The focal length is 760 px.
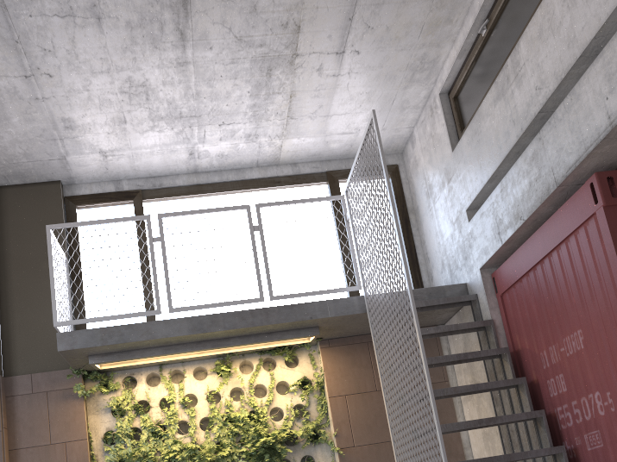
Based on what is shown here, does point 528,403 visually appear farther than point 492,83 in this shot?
No

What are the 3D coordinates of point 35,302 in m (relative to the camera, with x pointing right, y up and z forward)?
(-2.65, -0.70, 7.30)

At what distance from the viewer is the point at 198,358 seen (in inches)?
288

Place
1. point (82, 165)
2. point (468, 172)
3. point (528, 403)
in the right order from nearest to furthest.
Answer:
1. point (528, 403)
2. point (468, 172)
3. point (82, 165)

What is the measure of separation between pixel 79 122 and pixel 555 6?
4.12 metres

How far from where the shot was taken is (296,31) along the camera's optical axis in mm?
6258

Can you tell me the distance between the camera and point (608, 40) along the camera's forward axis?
15.3ft

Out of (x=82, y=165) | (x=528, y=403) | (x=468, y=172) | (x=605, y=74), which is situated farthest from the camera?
(x=82, y=165)

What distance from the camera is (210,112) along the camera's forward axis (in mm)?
7133

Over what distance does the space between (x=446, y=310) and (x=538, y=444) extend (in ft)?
5.77

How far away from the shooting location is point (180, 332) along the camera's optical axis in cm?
645

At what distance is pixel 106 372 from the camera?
23.7ft

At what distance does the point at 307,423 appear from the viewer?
23.7 feet

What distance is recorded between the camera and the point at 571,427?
5402 millimetres

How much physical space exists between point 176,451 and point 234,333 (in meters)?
1.35

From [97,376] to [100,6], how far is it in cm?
336

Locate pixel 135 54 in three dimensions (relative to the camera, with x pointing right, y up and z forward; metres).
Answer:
(-1.37, 1.38, 6.18)

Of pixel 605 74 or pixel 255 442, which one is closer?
pixel 605 74

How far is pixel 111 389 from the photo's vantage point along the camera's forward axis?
6975 millimetres

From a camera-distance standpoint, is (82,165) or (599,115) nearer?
(599,115)

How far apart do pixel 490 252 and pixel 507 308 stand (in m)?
0.50

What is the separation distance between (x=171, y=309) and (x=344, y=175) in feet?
8.96

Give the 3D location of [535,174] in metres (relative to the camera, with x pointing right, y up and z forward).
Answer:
(1.60, 0.39, 5.44)
